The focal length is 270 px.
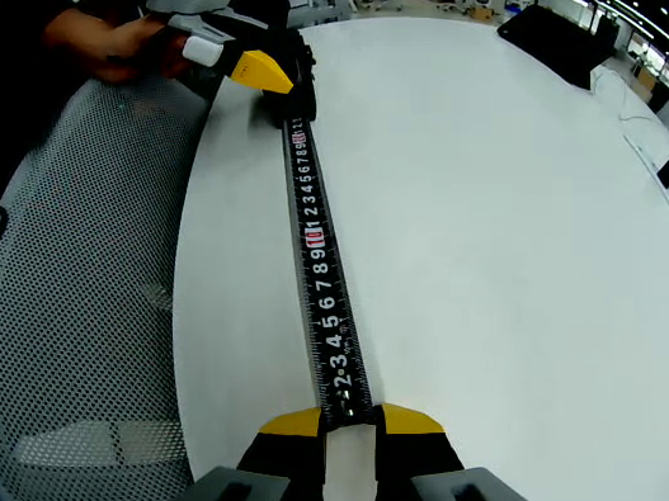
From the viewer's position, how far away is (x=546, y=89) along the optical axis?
23.4cm

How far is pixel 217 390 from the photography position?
135 millimetres

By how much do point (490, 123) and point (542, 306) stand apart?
173mm

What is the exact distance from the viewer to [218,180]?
21.2 cm

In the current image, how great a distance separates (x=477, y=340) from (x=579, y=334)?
8.1 centimetres

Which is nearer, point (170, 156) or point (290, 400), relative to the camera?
point (290, 400)

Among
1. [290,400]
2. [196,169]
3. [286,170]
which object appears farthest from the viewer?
[196,169]

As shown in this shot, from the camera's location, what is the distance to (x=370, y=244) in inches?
6.40

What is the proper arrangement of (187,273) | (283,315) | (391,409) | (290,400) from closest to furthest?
(391,409)
(290,400)
(283,315)
(187,273)

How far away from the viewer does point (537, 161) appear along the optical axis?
0.579 feet

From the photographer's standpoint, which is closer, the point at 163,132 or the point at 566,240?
the point at 566,240

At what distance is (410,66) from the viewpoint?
262 millimetres

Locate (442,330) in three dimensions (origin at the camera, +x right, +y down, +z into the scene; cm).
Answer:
(5.9, 4.3, 13.3)

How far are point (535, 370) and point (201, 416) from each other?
0.204 metres

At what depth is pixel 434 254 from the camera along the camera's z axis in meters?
0.153

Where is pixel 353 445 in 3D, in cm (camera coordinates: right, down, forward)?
(0.8, 10.0, 11.2)

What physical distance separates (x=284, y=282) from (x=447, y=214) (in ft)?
0.367

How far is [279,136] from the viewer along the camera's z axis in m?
0.225

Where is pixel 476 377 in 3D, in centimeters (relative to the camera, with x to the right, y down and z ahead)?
(7.6, 6.7, 11.8)

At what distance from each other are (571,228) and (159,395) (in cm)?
33.4

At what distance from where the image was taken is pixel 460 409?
112 millimetres

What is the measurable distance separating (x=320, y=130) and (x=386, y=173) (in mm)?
78
